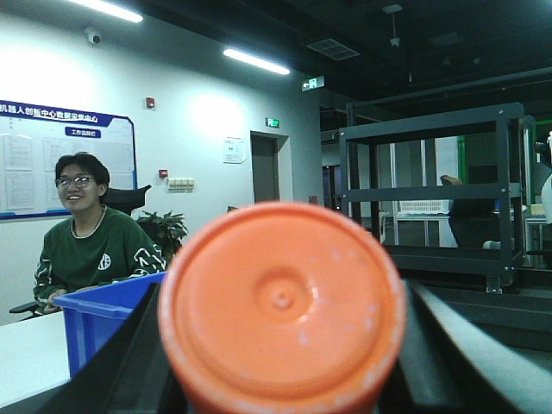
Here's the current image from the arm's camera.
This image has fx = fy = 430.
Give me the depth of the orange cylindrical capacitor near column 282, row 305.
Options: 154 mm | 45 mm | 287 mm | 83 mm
83 mm
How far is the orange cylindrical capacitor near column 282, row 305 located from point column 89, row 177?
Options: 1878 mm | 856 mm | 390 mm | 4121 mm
1878 mm
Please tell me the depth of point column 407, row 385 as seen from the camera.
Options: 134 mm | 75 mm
75 mm
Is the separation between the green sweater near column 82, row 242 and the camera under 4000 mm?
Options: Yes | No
Yes
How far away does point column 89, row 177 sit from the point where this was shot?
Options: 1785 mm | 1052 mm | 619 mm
1785 mm
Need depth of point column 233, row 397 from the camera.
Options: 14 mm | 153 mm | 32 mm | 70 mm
70 mm
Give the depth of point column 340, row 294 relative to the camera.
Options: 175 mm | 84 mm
84 mm
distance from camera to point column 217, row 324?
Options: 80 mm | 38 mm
80 mm
